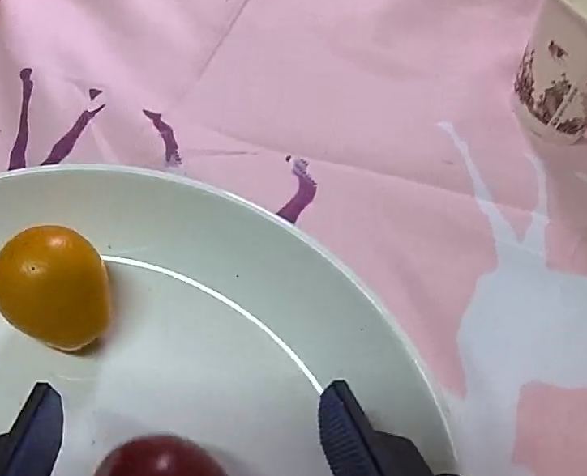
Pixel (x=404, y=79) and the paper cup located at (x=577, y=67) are 0.10 m apart.
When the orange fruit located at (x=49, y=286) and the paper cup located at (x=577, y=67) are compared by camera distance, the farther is the paper cup.
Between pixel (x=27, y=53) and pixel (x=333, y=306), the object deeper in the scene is pixel (x=27, y=53).
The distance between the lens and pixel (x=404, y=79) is 0.28 m.
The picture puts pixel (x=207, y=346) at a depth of 0.16 m.
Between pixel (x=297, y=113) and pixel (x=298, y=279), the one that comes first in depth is pixel (x=298, y=279).
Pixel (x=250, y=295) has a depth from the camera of 0.16 m.
